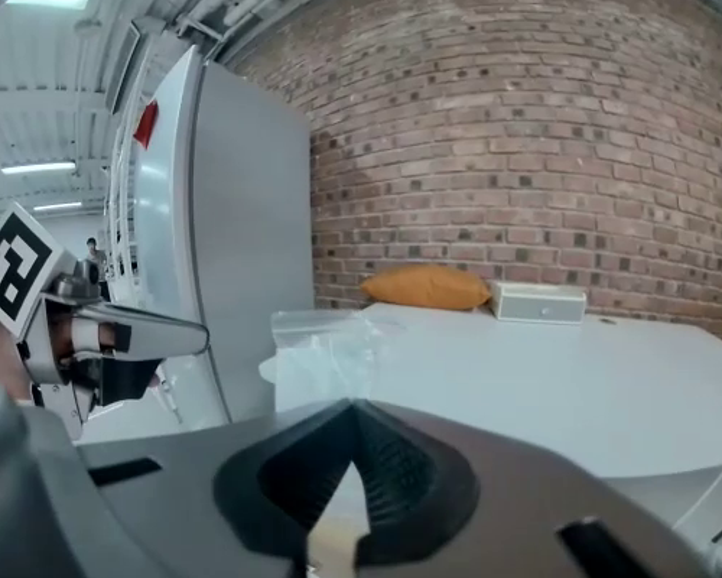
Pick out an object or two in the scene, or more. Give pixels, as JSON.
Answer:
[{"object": "bag", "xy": [321, 350]}]

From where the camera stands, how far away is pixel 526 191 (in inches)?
23.15

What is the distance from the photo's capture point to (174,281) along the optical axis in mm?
450

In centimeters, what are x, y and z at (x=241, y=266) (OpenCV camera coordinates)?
(-36.0, -6.9, 61.3)

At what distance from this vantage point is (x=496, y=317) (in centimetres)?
55.9

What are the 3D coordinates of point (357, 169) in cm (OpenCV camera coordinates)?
(-1.3, -48.7, 83.4)

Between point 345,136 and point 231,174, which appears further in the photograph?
point 345,136

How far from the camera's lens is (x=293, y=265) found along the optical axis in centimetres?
83.6

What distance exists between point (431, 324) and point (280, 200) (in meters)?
0.652

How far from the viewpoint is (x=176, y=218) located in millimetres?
419

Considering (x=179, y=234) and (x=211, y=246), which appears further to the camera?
(x=211, y=246)

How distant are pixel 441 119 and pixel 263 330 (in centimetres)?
98.0

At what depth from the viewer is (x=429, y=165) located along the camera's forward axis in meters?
0.711

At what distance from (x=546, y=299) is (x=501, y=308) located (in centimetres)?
12.5

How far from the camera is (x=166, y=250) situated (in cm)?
44.6

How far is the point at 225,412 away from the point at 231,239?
0.540 metres

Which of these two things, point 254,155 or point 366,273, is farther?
point 366,273

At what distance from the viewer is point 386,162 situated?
2.549ft
